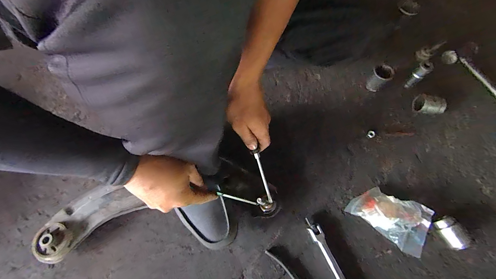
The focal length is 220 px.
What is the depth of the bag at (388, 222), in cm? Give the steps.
Endpoints: (348, 203), (425, 241)
Actual size ≈ 19.1 cm
Size in pixels = √((425 − 348)² + (241 − 203)²) = 86 px
Depth = focal length × actual size ÷ size in pixels = 220 × 19.1 ÷ 86 = 48.9 cm
